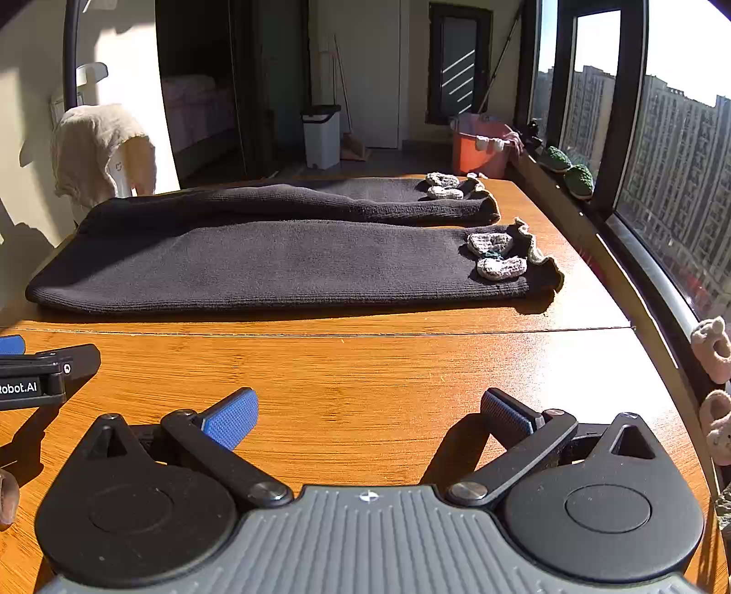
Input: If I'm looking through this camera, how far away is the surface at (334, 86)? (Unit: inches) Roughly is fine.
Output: 79
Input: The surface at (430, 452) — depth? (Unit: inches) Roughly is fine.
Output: 5
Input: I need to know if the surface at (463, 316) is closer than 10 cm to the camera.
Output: No.
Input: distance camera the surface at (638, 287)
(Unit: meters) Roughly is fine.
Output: 0.76
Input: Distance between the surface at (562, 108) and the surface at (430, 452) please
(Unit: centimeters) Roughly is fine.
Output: 192
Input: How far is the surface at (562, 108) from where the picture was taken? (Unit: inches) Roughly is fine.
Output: 53
